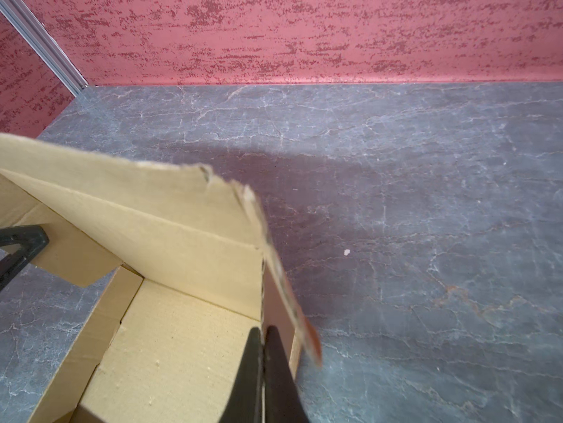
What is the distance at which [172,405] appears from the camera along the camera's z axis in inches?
8.19

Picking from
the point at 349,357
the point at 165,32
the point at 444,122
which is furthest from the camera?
the point at 165,32

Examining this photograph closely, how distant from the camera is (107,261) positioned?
8.47 inches

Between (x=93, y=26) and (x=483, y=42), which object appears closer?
(x=483, y=42)

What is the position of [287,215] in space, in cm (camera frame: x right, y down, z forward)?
(0.6, 0.5, 29.6)

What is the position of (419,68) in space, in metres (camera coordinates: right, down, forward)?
(0.217, -0.213, 0.394)

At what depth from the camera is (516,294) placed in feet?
0.758

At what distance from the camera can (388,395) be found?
0.671ft

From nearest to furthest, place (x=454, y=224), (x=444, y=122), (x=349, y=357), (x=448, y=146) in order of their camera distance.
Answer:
(x=349, y=357) → (x=454, y=224) → (x=448, y=146) → (x=444, y=122)

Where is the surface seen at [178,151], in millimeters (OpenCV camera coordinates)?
(-174, -94, 382)

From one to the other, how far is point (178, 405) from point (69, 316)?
0.177m

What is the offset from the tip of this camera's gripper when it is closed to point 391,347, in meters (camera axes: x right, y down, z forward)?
(0.104, 0.062, 0.125)

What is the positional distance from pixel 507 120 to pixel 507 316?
23.4 cm

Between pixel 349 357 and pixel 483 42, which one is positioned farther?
pixel 483 42

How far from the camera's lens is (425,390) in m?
0.204

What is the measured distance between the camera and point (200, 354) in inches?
8.83

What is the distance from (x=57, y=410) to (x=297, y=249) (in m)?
0.264

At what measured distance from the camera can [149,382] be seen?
21.8cm

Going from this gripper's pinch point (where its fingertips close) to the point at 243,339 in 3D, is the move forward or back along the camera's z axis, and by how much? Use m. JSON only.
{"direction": "forward", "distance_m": 0.130}

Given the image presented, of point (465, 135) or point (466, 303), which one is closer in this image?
point (466, 303)

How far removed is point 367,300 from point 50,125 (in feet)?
2.290

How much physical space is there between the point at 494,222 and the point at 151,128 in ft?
1.681

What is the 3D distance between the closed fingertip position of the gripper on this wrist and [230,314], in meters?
0.154

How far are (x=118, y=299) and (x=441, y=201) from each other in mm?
365

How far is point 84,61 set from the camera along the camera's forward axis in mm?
524

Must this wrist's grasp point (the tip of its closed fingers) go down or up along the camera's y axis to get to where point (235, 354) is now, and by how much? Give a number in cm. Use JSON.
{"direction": "down", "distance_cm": 7.6}

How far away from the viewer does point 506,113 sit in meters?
0.331
